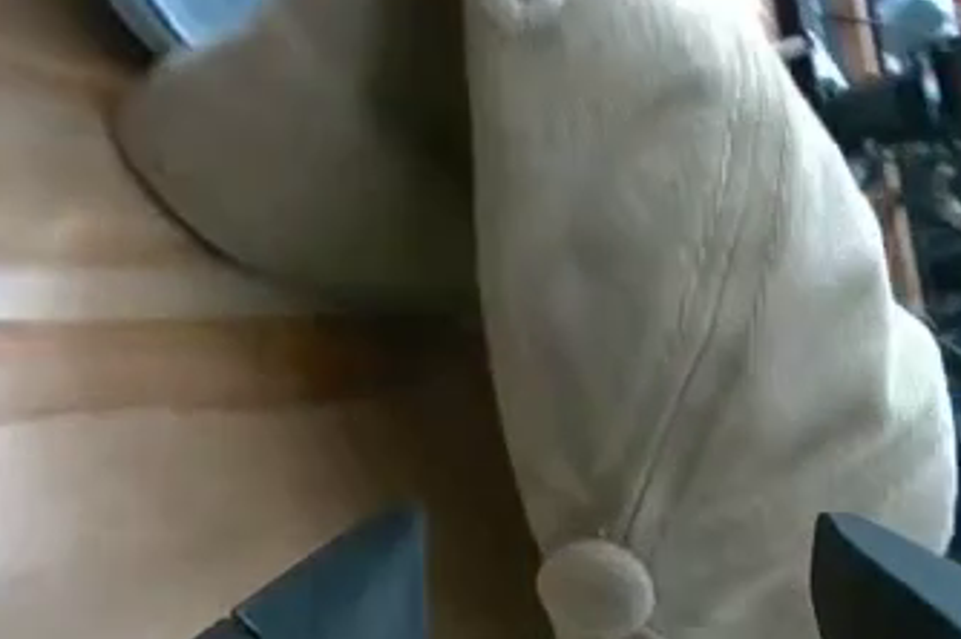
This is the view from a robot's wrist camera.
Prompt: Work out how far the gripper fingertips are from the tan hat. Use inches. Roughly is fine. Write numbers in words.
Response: two inches

